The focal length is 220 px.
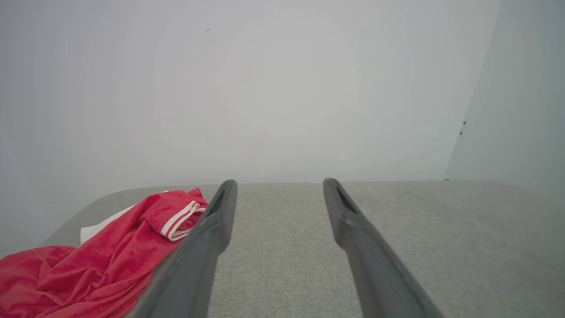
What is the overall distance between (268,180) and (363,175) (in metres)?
0.325

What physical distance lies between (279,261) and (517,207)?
1.760 ft

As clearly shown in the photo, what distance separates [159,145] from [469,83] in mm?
968

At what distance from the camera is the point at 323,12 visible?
21.15 inches

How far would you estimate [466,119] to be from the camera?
775 mm

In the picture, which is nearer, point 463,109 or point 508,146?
point 463,109

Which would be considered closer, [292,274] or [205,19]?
[292,274]

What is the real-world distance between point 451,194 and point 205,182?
2.149ft

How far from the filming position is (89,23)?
0.487 meters

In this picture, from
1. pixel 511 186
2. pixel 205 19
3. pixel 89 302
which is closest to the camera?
pixel 89 302

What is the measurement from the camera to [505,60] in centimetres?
70.5

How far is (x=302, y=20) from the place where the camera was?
53.8 centimetres

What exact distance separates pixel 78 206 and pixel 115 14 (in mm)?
587

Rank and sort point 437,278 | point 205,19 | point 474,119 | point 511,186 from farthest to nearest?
point 474,119 > point 511,186 > point 205,19 > point 437,278

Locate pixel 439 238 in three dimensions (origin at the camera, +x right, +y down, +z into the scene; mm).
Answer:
(250, 111, 335)

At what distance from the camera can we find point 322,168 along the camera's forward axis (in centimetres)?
70.4

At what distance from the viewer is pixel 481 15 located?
1.895 feet

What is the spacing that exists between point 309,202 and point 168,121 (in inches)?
17.74

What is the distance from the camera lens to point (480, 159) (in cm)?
85.3

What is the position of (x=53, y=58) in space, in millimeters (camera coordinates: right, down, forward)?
(-576, -278, 507)

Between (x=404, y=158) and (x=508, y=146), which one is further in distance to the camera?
(x=508, y=146)

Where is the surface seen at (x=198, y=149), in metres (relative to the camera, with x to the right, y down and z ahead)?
(-0.246, -0.056, 0.633)

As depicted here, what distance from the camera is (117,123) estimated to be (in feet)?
1.912
